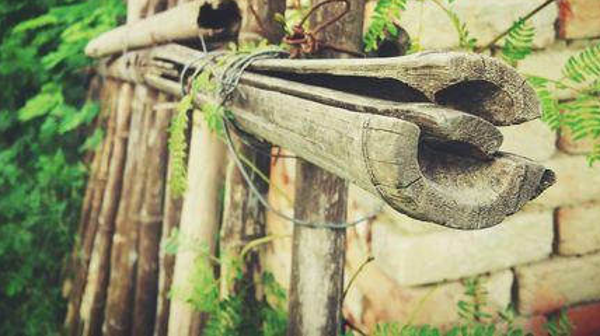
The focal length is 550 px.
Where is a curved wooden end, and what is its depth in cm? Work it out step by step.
Position in the image: (447, 179)
Edges: (366, 158), (533, 198)
Size in the image = √((533 - 366)² + (198 - 158)²) = 172 px
Real size ≈ 10.9 cm
Depth = focal length × real size / size in the image = 550 × 10.9 / 172 = 34.9 cm
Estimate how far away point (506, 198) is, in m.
0.35
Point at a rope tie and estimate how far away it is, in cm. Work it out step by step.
Position in the image: (311, 38)
Edges: (290, 52), (349, 9)
Size in the image = √((349 - 290)² + (52 - 9)²) = 73 px
Real size ≈ 6.9 cm
Depth = focal length × real size / size in the image = 550 × 6.9 / 73 = 52.0 cm
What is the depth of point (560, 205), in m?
0.74
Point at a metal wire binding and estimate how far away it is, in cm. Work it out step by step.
Position in the image: (225, 93)
Edges: (201, 34), (318, 227)
Size in the image = √((318 - 201)² + (227 - 34)²) = 226 px
Real size ≈ 22.4 cm
Depth = focal length × real size / size in the image = 550 × 22.4 / 226 = 54.5 cm
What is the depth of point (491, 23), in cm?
67.3
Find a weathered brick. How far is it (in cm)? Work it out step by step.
Position in the image: (460, 248)
Edges: (376, 259), (551, 237)
Size in the image = √((551 - 376)² + (259 - 237)²) = 176 px
Real size ≈ 22.3 cm
Depth = focal length × real size / size in the image = 550 × 22.3 / 176 = 69.7 cm
